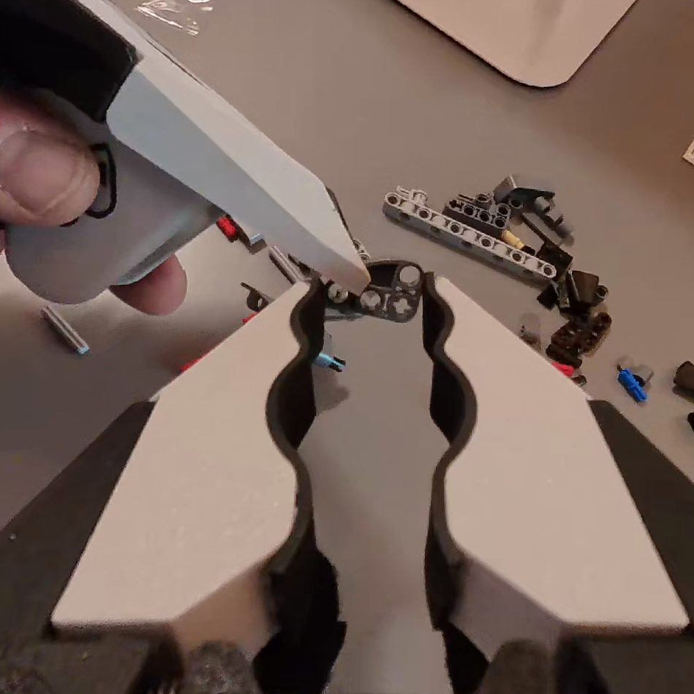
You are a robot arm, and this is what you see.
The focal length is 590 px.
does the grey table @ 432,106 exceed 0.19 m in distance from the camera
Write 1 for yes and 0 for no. 1
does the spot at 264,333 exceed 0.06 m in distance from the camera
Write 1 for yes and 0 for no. 1
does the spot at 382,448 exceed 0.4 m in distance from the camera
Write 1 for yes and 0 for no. 0
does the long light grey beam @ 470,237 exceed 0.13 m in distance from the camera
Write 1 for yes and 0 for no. 1
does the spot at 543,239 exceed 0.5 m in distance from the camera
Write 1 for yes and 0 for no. 0
